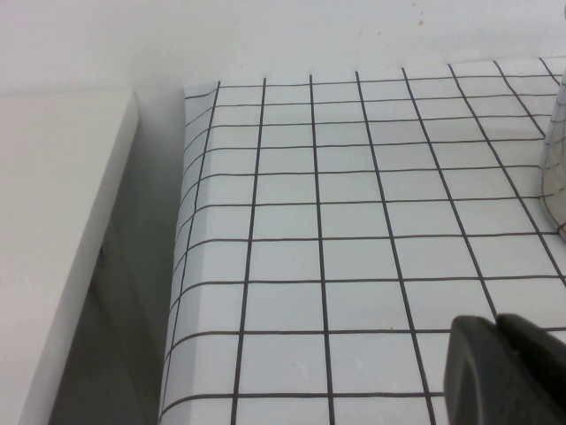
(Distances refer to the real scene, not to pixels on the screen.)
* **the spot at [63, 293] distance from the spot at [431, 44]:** 16.0 inches
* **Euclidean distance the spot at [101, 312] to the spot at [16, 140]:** 9.9 inches
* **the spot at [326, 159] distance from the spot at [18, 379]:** 10.2 inches
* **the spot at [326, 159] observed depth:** 16.7 inches
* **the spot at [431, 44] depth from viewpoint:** 20.8 inches
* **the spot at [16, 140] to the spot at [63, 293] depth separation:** 5.5 inches
